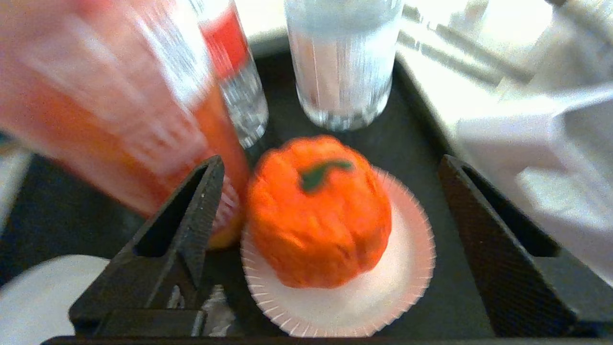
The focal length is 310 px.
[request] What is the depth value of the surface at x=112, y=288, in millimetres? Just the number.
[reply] 66
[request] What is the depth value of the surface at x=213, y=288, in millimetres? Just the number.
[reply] 189
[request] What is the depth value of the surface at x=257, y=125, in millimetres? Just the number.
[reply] 235
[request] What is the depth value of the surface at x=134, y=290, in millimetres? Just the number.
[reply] 66
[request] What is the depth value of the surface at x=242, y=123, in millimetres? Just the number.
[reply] 224
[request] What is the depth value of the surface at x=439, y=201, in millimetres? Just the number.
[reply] 199
